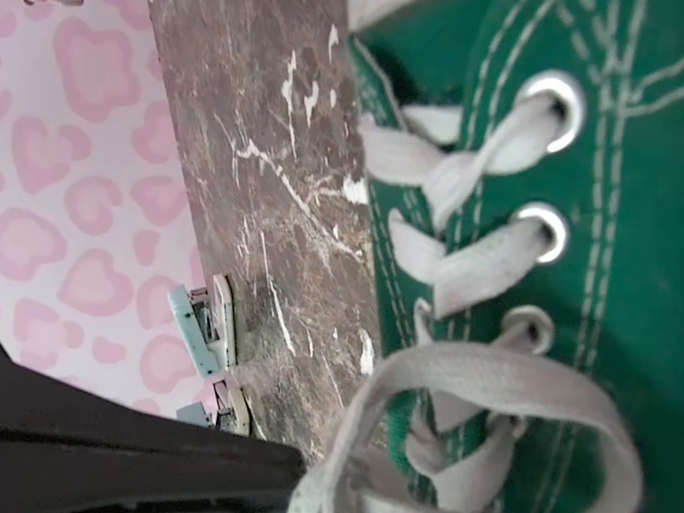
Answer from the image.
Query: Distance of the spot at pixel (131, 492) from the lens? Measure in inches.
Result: Looking through the camera, the spot at pixel (131, 492) is about 4.0 inches away.
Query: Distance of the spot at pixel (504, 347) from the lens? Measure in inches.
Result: Looking through the camera, the spot at pixel (504, 347) is about 3.7 inches away.
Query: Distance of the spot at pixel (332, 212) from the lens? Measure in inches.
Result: Looking through the camera, the spot at pixel (332, 212) is about 10.2 inches away.
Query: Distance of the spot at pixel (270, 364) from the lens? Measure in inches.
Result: Looking through the camera, the spot at pixel (270, 364) is about 16.9 inches away.
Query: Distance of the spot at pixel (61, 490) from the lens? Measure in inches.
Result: Looking through the camera, the spot at pixel (61, 490) is about 3.9 inches away.
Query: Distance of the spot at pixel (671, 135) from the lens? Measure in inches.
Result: Looking through the camera, the spot at pixel (671, 135) is about 2.8 inches away.
